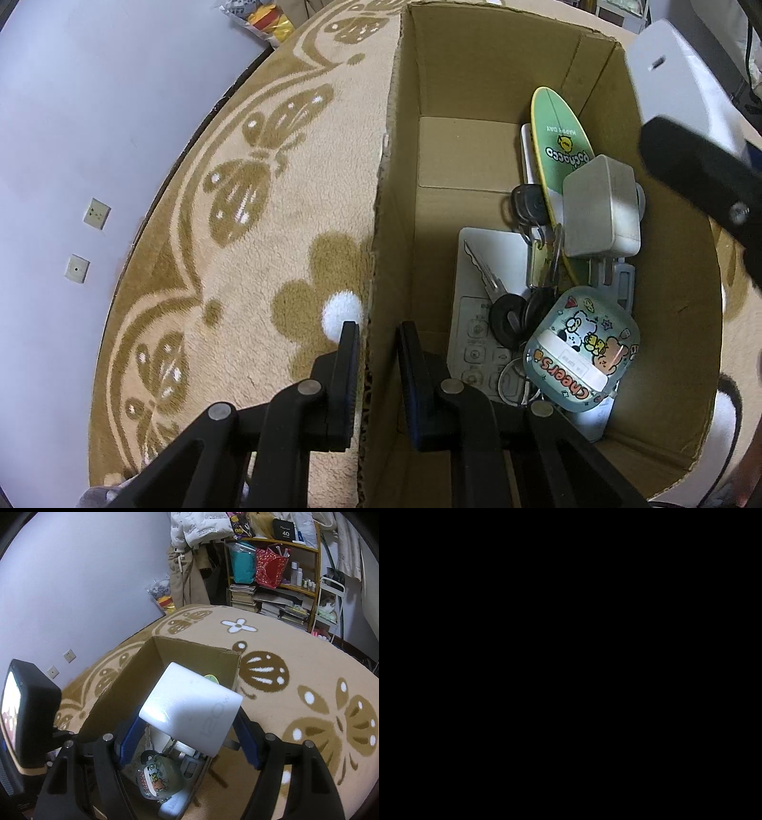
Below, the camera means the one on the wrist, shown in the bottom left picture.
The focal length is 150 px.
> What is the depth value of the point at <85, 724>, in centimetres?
13.9 centimetres.
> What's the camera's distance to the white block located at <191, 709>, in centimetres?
9.4 centimetres.
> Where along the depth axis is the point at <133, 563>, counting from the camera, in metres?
0.902 metres.
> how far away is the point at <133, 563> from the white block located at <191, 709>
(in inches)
50.9 inches.
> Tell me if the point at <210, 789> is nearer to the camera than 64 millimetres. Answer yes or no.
No.
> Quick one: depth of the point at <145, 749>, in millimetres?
196 millimetres.
